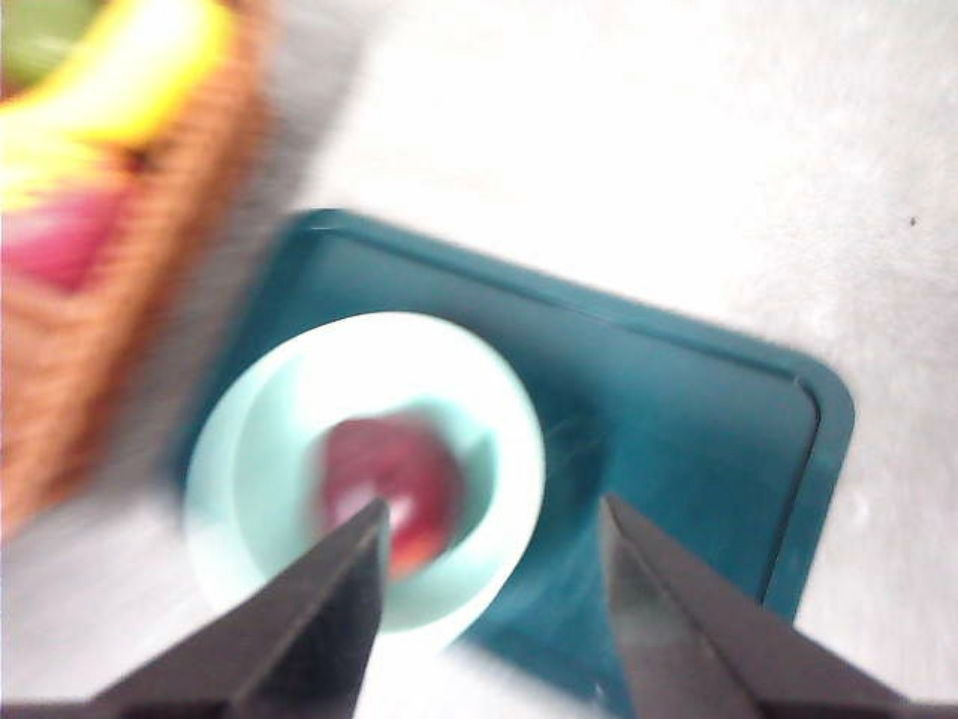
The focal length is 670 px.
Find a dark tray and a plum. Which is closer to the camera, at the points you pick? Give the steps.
Dark tray: at (716, 427), depth ≈ 26.9 cm
Plum: at (391, 457), depth ≈ 23.2 cm
Compare the depths: 23.2 < 26.9
Answer: plum
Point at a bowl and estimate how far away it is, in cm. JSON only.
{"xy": [380, 363], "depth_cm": 27.6}
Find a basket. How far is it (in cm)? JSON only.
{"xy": [71, 345], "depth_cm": 26.4}
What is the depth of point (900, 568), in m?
0.247
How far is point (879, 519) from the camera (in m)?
0.252
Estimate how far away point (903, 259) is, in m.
0.277
